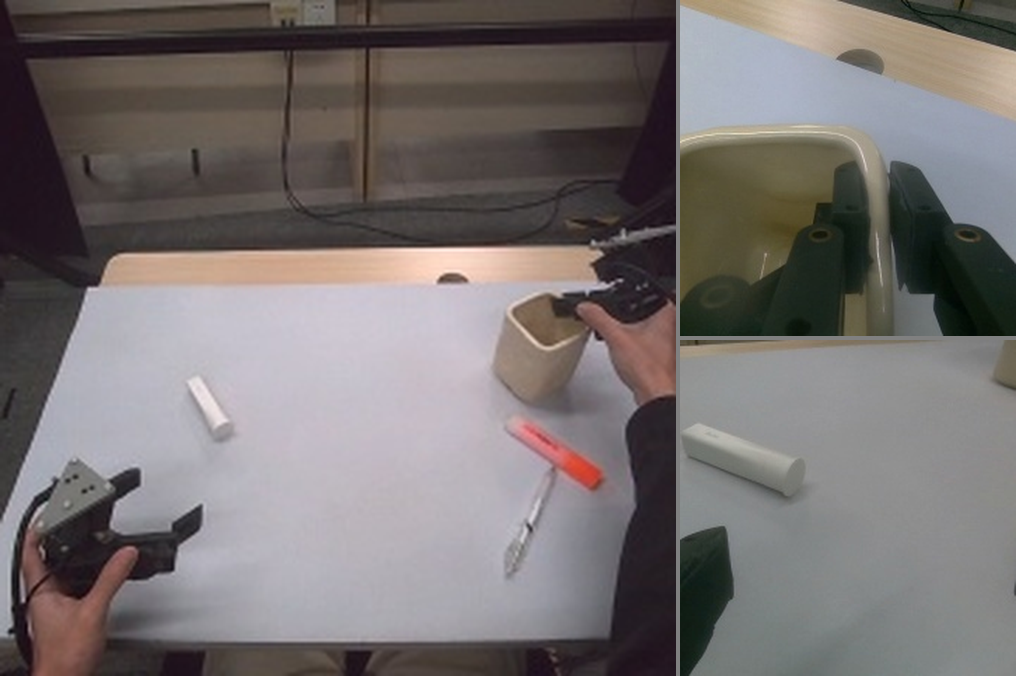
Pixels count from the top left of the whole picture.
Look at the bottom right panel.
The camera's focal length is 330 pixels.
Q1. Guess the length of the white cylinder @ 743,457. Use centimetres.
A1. about 9.1cm

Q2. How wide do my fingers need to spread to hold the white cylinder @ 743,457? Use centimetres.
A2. about 2.3cm

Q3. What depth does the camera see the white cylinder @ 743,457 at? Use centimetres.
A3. about 21.1cm

